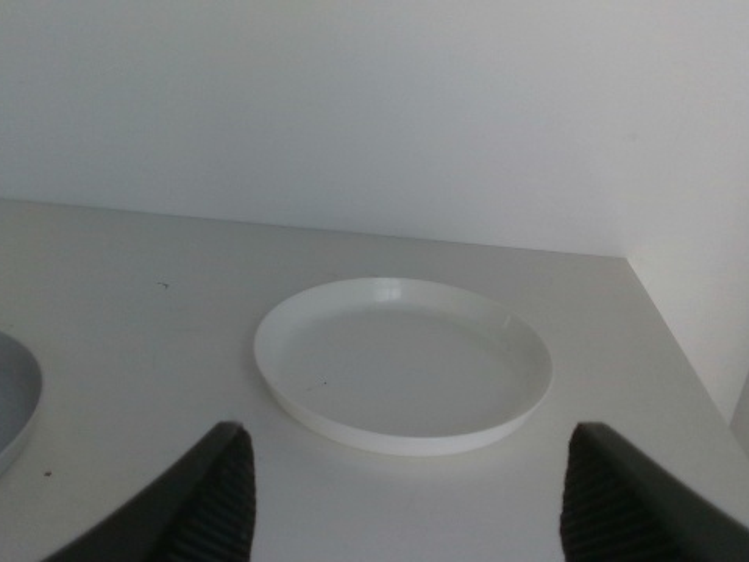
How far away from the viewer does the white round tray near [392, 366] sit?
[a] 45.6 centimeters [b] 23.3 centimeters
[a]
